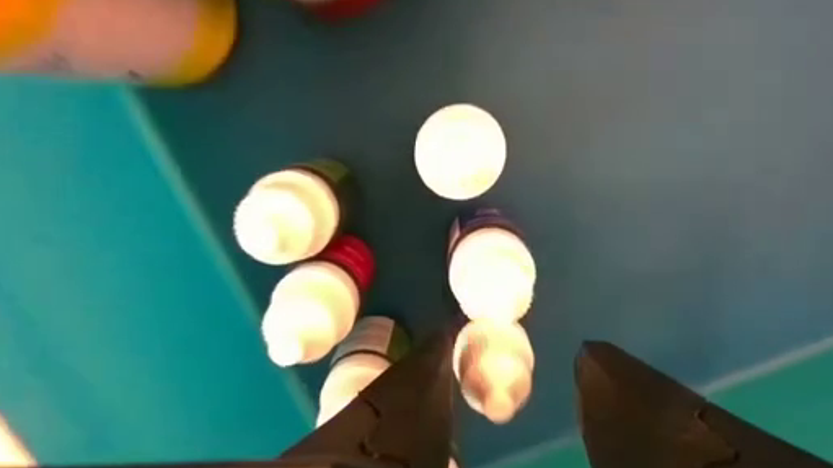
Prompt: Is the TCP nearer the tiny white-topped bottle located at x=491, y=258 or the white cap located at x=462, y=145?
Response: the tiny white-topped bottle

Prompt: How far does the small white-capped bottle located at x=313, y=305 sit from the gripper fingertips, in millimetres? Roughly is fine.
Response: roughly 43 millimeters

